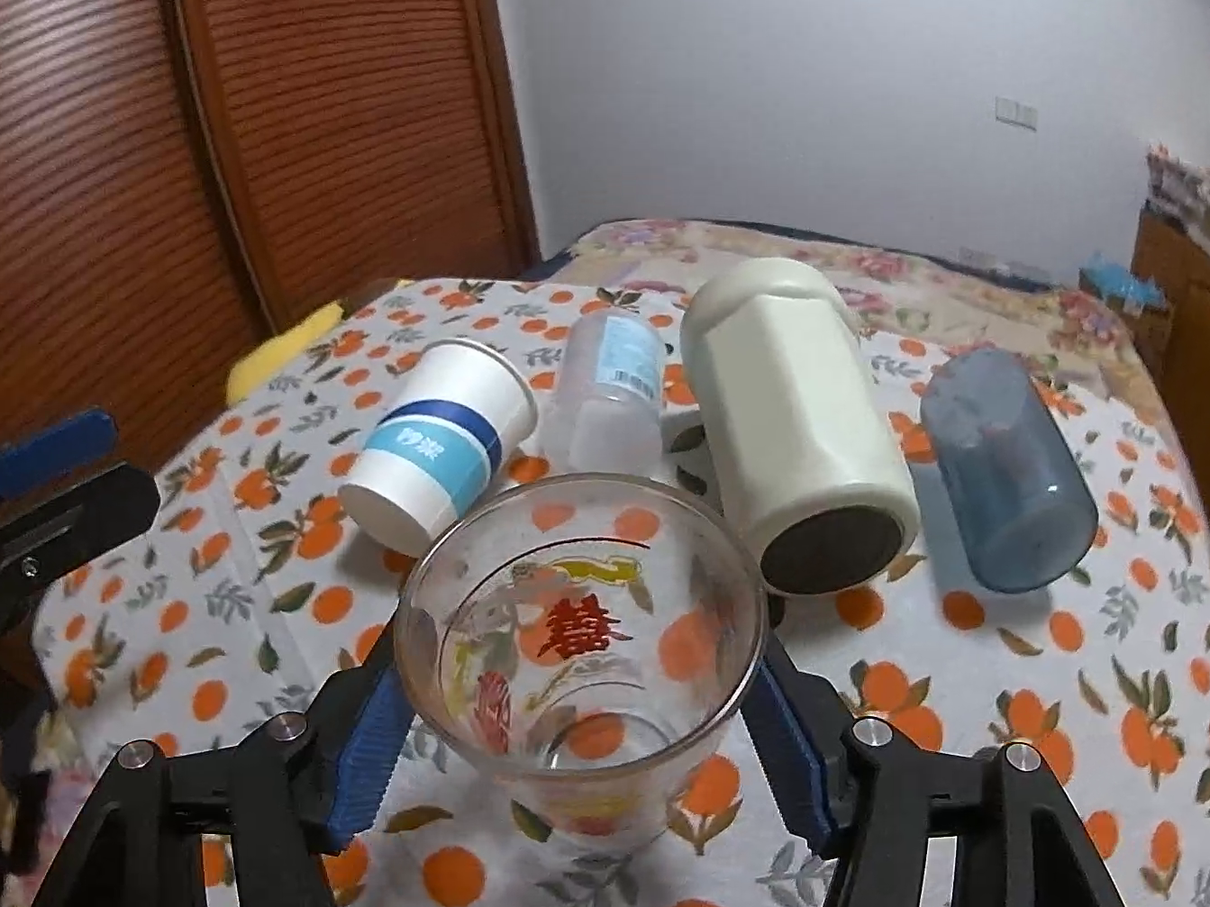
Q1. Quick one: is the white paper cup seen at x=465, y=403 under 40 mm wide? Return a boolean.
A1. false

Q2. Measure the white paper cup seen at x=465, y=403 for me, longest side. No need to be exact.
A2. 99 mm

